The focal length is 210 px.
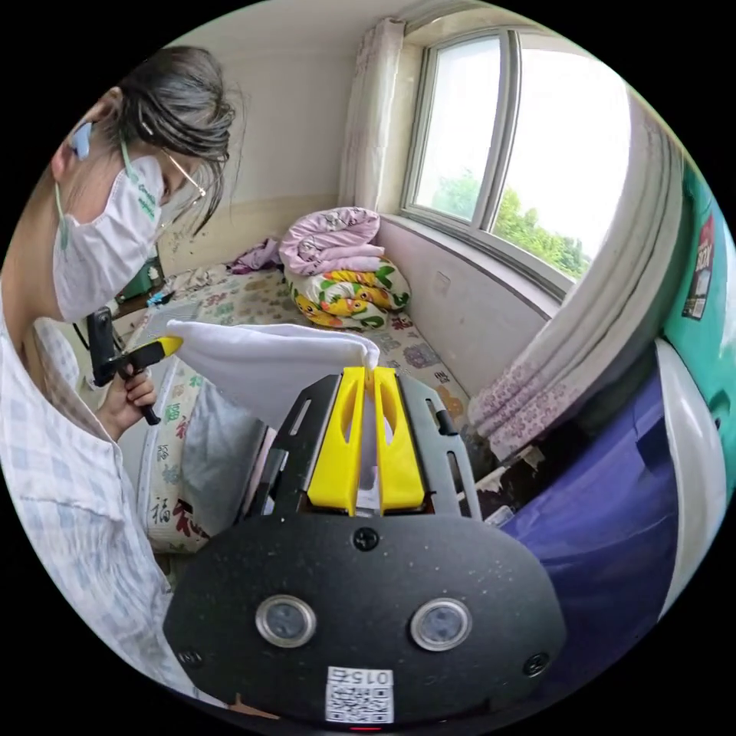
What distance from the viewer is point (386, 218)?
131.4cm

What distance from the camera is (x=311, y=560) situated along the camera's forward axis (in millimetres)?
39

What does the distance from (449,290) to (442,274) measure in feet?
0.330

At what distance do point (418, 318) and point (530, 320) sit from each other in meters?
0.804

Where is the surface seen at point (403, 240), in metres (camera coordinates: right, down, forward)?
(0.219, -0.850, 1.226)

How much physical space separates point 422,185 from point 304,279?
117.0 cm

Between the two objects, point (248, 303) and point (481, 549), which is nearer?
point (481, 549)

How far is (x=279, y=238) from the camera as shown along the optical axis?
2.029 m

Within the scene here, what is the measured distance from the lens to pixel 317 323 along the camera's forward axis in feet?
4.322

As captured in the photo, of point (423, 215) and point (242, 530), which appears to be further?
point (423, 215)

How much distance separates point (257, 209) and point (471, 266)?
91.76 inches

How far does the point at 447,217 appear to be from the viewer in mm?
1112

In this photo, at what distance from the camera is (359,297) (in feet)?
4.062

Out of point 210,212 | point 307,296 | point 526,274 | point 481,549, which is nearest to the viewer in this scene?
point 481,549

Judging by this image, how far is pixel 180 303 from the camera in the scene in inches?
62.66

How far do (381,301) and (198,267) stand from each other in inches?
88.66

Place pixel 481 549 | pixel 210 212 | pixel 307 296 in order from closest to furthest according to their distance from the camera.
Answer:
pixel 481 549 < pixel 307 296 < pixel 210 212

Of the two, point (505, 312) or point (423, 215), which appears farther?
point (423, 215)

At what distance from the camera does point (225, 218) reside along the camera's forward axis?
1.714 meters

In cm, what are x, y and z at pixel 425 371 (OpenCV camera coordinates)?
(33.0, -0.8, 123.5)

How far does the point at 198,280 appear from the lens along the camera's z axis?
172.6 centimetres

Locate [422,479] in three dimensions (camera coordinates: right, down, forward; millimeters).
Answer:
(17, 34, 63)

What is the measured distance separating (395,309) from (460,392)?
0.675m
